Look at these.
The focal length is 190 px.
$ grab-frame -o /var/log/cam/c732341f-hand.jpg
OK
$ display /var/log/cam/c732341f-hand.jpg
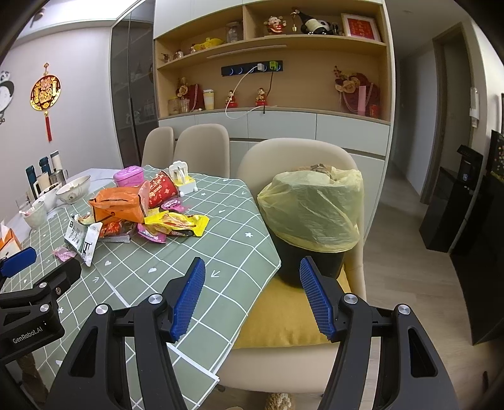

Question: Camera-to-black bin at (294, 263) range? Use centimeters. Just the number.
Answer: 46.3

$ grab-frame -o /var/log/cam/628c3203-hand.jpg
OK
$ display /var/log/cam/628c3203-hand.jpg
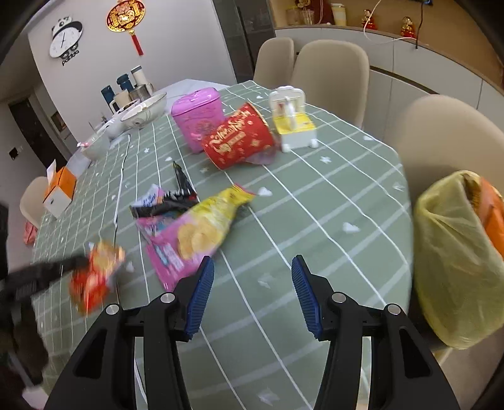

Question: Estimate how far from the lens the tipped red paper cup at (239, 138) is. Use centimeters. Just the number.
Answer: 22.9

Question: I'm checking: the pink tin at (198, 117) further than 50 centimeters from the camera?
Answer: No.

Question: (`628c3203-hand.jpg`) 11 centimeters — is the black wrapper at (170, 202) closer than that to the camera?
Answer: No.

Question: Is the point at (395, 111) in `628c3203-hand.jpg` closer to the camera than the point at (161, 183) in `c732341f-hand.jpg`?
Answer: No.

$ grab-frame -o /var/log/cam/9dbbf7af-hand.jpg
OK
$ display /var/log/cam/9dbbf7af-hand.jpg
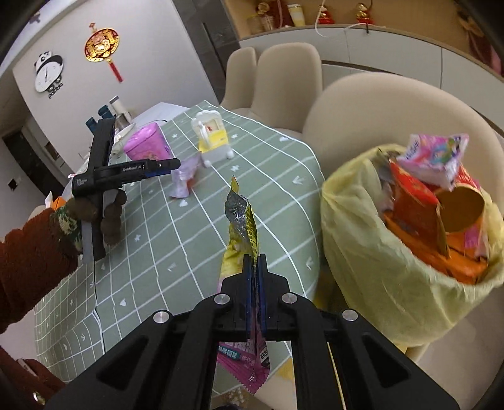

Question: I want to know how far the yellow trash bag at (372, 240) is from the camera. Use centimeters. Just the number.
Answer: 12.2

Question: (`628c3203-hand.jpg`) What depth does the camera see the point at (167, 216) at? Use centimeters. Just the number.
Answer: 22.7

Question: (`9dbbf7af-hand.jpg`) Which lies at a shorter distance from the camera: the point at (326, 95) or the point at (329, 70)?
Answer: point at (326, 95)

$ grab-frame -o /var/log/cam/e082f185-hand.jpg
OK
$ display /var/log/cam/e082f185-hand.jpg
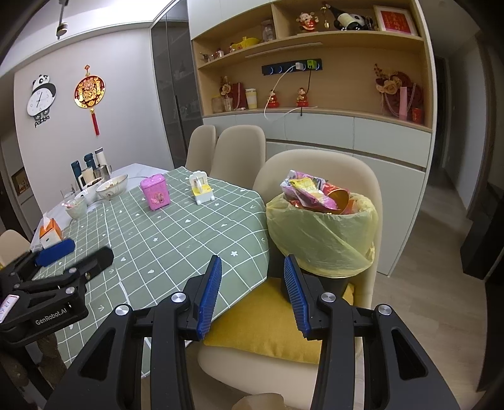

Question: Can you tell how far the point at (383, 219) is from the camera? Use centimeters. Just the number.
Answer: 93.9

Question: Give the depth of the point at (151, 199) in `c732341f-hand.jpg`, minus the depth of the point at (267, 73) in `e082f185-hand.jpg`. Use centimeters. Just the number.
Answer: -81.0

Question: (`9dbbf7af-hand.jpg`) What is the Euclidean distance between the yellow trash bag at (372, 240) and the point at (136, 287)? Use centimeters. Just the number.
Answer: 28.0

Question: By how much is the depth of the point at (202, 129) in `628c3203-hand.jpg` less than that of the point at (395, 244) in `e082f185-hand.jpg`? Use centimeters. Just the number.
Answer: 66.3

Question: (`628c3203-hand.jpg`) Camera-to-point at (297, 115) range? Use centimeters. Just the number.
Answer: 27.6

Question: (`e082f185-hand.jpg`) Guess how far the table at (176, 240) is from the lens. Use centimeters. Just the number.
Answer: 43.1

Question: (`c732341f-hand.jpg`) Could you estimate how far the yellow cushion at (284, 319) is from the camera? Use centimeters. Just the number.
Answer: 42.2

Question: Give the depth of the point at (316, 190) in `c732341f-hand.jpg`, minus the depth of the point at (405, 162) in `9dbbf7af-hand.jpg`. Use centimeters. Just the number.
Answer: 20.0

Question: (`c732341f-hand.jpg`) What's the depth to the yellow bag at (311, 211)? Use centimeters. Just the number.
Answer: 38.1

